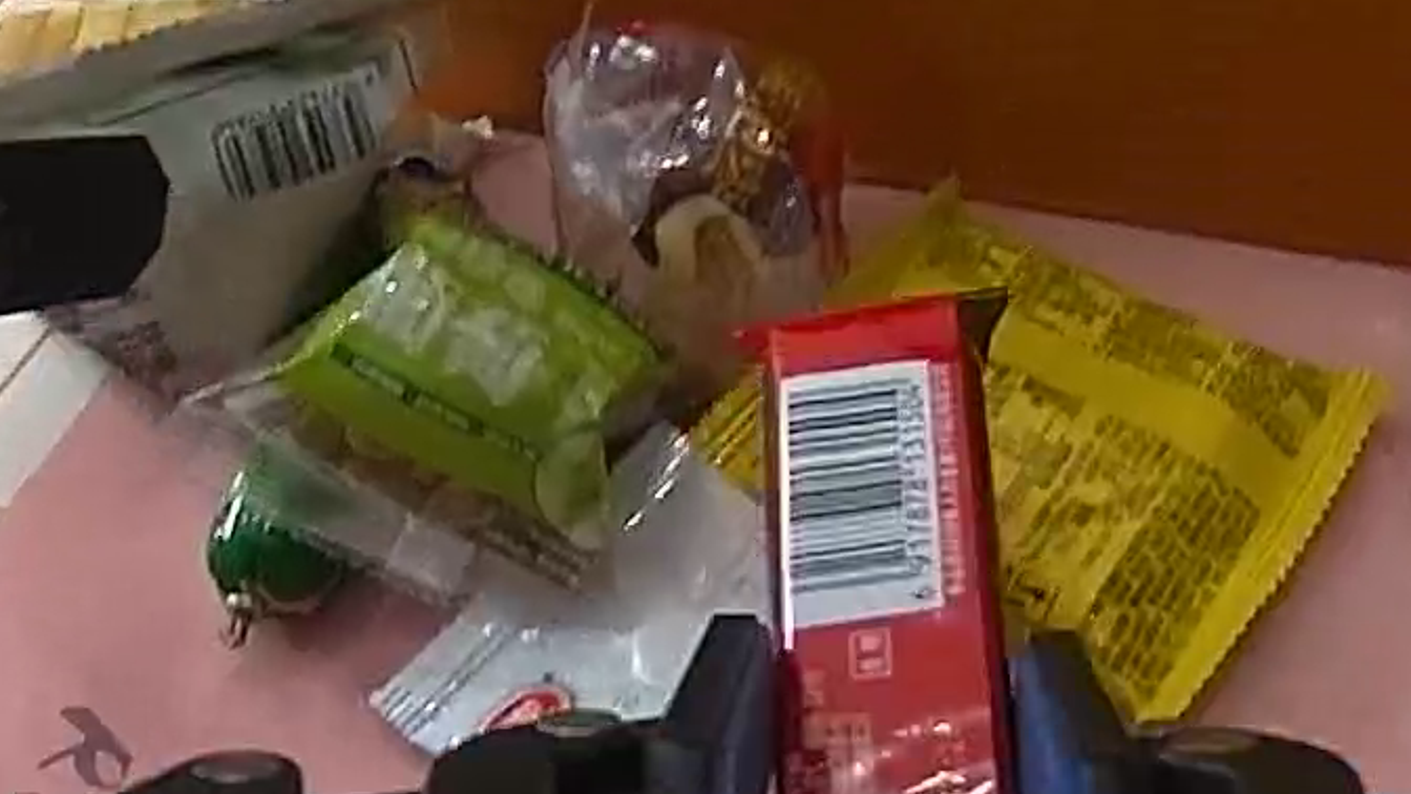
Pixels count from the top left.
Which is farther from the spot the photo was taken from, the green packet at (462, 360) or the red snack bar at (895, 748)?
The green packet
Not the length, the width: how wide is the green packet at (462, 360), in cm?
4.3 centimeters
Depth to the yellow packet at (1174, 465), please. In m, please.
0.231 meters
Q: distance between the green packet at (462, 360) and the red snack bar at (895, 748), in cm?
9.9 centimeters
